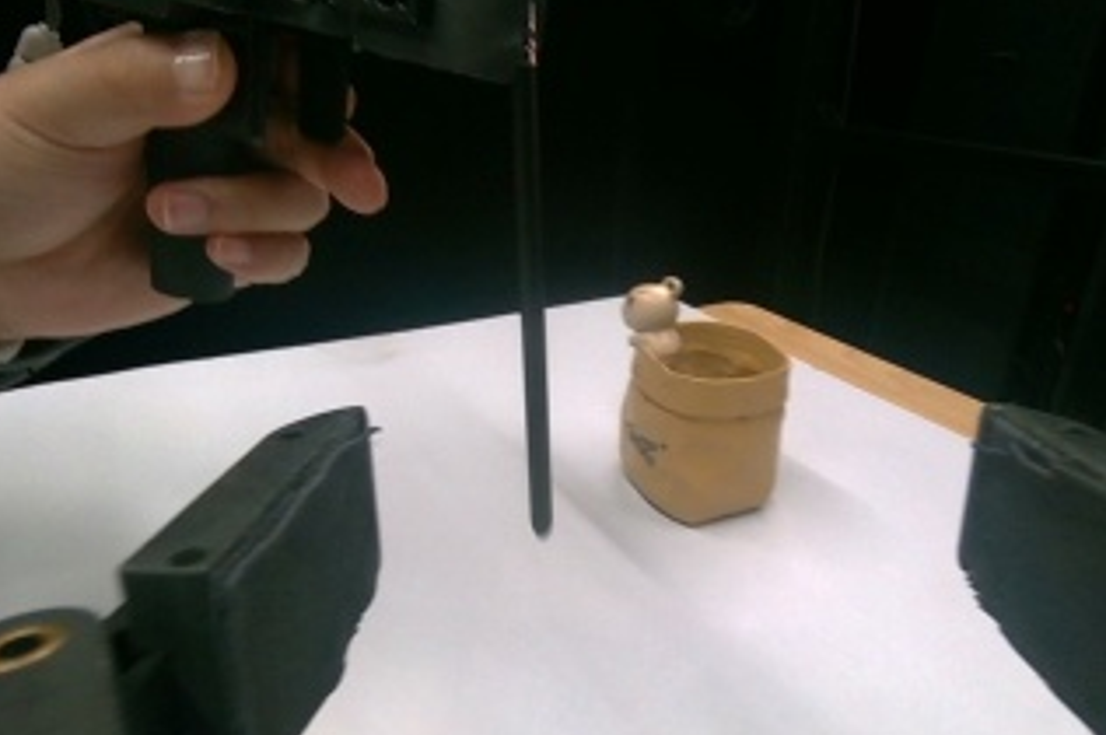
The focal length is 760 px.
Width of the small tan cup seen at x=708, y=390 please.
approximately 0.073 m
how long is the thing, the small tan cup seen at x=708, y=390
approximately 0.104 m
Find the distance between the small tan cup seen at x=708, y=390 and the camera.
approximately 0.331 m
